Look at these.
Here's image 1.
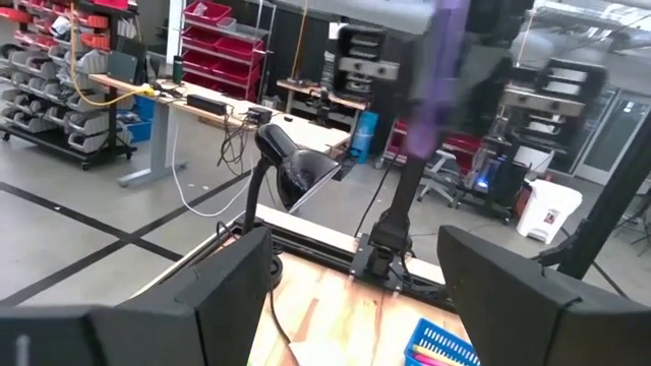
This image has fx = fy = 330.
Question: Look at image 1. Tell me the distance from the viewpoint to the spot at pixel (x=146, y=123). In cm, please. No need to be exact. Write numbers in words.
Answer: three hundred twenty-eight centimetres

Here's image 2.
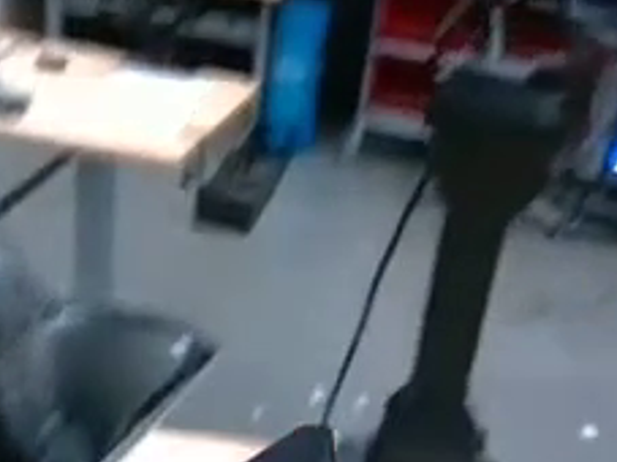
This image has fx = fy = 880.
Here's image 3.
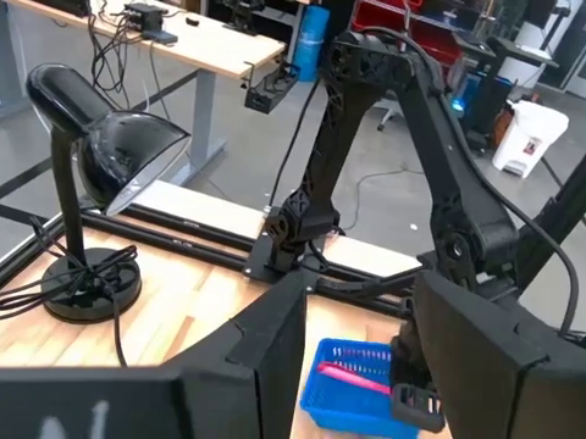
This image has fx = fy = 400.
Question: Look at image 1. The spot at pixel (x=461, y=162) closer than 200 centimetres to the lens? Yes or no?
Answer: no

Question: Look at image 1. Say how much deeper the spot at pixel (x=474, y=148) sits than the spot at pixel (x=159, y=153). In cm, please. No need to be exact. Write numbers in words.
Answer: one hundred three centimetres

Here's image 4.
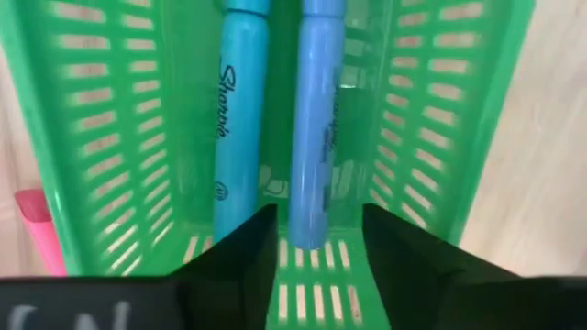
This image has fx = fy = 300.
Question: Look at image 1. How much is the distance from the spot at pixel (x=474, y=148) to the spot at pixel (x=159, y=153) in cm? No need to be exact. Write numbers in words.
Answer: three hundred twenty-six centimetres

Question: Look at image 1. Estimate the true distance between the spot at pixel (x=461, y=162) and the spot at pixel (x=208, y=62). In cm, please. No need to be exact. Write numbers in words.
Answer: three hundred sixty-nine centimetres

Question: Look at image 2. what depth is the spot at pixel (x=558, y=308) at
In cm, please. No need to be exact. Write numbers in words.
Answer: three hundred seventeen centimetres

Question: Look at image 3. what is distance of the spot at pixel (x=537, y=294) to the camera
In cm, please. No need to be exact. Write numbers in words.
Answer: two hundred twenty-eight centimetres

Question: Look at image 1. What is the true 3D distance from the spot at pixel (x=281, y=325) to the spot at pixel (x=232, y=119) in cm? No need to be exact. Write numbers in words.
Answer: one hundred seventy centimetres

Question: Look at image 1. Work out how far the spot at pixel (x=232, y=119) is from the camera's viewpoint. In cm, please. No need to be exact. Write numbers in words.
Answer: two hundred seven centimetres

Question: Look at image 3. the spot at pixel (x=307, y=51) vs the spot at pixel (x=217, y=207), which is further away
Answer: the spot at pixel (x=307, y=51)

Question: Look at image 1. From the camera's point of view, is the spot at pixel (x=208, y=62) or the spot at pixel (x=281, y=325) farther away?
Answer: the spot at pixel (x=208, y=62)

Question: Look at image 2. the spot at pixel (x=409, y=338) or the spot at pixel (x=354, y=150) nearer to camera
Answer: the spot at pixel (x=409, y=338)

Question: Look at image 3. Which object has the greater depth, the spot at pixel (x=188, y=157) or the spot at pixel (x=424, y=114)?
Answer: the spot at pixel (x=188, y=157)

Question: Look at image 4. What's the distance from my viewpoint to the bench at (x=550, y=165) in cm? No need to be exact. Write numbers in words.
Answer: fifteen centimetres

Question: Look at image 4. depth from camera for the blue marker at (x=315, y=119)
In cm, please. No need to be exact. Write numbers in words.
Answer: ten centimetres

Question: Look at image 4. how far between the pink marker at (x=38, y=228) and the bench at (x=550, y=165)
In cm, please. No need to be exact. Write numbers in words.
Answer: twenty-five centimetres

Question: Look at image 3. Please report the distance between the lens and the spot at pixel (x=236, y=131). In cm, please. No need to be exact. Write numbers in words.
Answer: three hundred one centimetres

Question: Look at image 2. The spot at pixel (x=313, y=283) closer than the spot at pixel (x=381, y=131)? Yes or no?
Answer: yes

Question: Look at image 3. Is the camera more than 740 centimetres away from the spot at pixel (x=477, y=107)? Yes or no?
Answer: no

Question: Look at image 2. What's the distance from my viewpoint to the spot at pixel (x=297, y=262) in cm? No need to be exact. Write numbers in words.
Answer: three hundred twenty-seven centimetres

